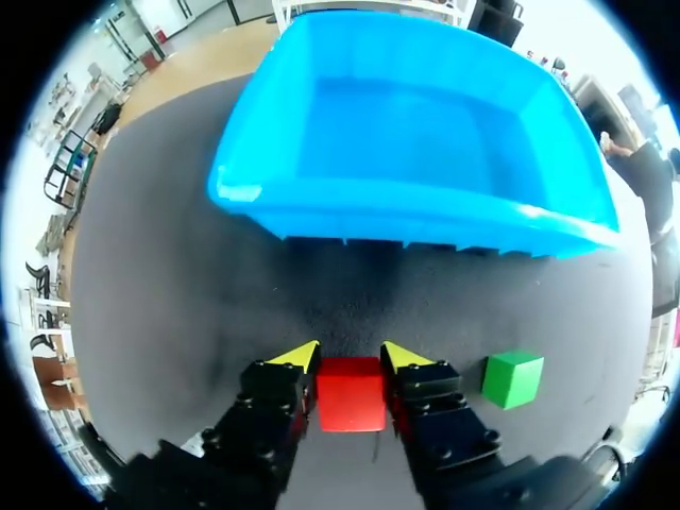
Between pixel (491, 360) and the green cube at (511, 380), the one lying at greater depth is pixel (491, 360).
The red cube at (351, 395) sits 8.4 cm from the camera.
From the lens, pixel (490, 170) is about 13.2 cm away.
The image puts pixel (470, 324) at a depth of 12.0 cm.
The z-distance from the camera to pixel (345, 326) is 12.2 cm.
